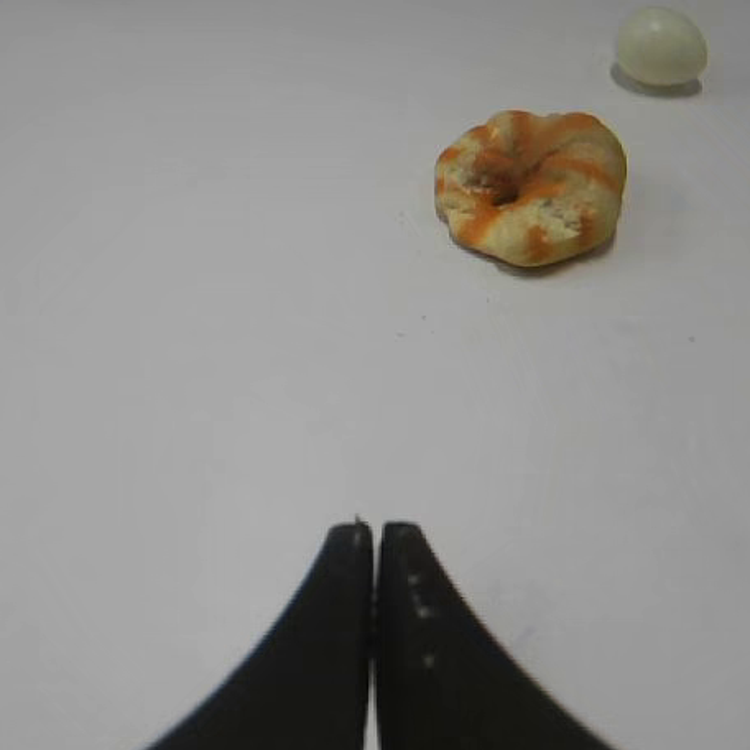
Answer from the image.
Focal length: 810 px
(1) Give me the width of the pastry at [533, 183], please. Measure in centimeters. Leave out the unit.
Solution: 9.4
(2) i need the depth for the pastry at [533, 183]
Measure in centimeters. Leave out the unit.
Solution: 41.2
